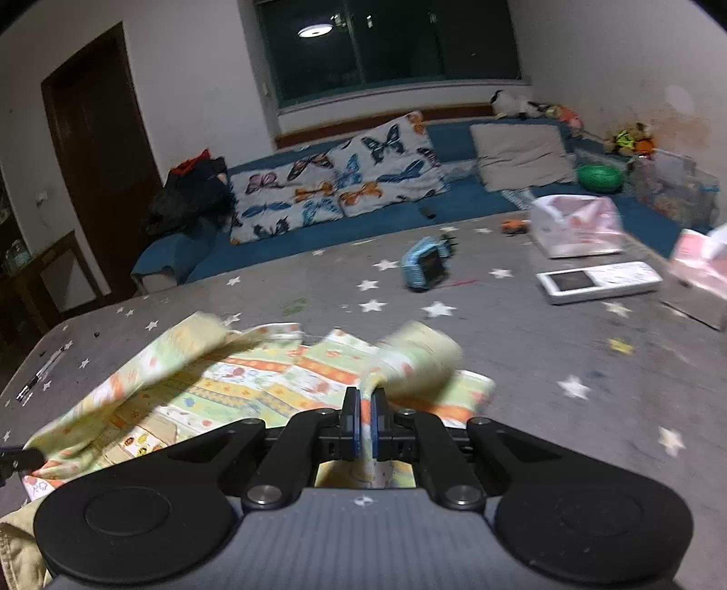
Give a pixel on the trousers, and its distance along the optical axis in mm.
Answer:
(254, 385), 282 mm

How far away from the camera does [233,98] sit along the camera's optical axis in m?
1.595

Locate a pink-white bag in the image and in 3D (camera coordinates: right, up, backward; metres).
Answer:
[575, 224], at (0.260, 0.109, -0.346)

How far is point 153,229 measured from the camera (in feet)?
4.273

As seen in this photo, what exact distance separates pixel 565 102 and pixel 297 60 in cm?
204.4

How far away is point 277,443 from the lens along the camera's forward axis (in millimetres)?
76

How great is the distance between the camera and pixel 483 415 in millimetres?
221

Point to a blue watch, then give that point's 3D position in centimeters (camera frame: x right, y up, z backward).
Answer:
(424,267), at (6.5, 4.9, -35.7)

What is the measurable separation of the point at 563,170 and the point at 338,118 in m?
1.563

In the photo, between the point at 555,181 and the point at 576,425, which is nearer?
the point at 576,425

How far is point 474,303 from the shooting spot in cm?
32.9

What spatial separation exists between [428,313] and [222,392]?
21.2cm

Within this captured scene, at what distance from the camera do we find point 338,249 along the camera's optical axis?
50.6cm

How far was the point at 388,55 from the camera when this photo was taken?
2075mm

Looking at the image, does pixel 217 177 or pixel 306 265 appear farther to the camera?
pixel 217 177

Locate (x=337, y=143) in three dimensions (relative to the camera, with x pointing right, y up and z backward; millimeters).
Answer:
(-149, 964, -1732)

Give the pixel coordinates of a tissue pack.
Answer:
(700,263)

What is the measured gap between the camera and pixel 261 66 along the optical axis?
175.9cm

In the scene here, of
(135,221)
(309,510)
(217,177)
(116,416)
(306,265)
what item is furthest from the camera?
(135,221)

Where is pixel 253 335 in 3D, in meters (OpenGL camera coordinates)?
(-0.117, -0.023, -0.341)

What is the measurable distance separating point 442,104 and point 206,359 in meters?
2.516
